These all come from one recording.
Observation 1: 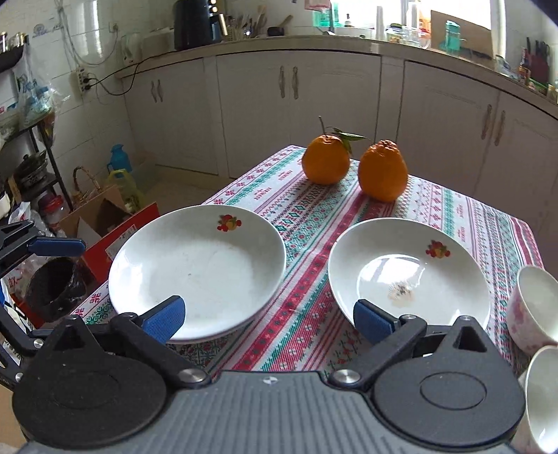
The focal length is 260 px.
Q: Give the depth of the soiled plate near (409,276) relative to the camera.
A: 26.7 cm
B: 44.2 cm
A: A: 26.7 cm
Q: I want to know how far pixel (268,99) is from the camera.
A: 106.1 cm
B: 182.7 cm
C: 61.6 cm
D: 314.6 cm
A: A: 106.1 cm
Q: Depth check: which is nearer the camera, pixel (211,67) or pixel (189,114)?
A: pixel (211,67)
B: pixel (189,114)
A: A: pixel (211,67)
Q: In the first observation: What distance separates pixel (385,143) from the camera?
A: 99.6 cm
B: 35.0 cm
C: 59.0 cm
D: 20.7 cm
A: B: 35.0 cm
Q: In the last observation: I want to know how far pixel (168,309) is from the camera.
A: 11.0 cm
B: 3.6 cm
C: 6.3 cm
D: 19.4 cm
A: A: 11.0 cm
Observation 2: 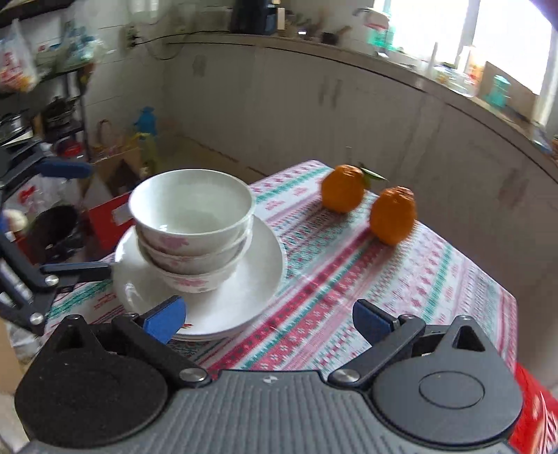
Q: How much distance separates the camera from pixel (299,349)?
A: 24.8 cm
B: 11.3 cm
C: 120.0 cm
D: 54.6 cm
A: A: 24.8 cm
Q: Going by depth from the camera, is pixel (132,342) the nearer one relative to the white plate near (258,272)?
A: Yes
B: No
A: A: Yes
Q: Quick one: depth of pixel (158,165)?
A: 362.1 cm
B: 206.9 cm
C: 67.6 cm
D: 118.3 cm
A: D: 118.3 cm
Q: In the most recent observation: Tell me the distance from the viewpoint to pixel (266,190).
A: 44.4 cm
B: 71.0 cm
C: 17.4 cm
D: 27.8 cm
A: A: 44.4 cm
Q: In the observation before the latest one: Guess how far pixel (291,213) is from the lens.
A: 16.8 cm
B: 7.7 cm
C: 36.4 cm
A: C: 36.4 cm
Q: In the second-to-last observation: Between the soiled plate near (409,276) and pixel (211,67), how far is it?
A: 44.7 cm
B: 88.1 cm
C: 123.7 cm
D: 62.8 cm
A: C: 123.7 cm
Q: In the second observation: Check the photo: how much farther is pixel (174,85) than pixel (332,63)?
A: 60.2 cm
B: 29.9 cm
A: A: 60.2 cm
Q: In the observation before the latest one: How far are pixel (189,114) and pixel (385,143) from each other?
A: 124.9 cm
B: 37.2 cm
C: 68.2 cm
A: A: 124.9 cm
